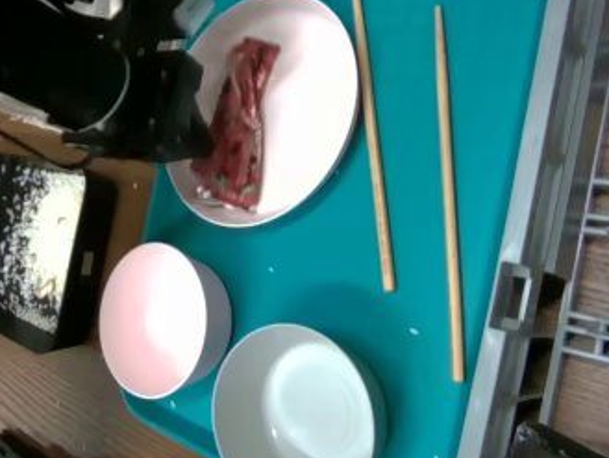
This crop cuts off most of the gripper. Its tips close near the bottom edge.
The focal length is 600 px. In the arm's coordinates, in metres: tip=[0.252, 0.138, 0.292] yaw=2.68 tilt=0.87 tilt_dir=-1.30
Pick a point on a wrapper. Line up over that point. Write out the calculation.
Wrapper: pixel (241, 125)
Spot straight below the gripper: (552, 376)
Error right in the picture ≈ -0.206 m
Error up in the picture ≈ 0.186 m
Picture right, in the arm's axes = (cos(yaw), sin(yaw)) = (cos(2.68), sin(2.68)) = (-0.895, 0.445)
Picture up, in the arm's axes = (-sin(yaw), cos(yaw)) = (-0.445, -0.895)
Move = error right × picture right + error up × picture up = -0.206 × (-0.895, 0.445) + 0.186 × (-0.445, -0.895) = (0.102, -0.258) m
Target = tip + move = (0.252, 0.138) + (0.102, -0.258) = (0.354, -0.120) m
Length of the move = √(0.102² + (-0.258)²) = 0.277 m
Lined up already (within 0.02 m)? 0.277 ≥ 0.02, so no
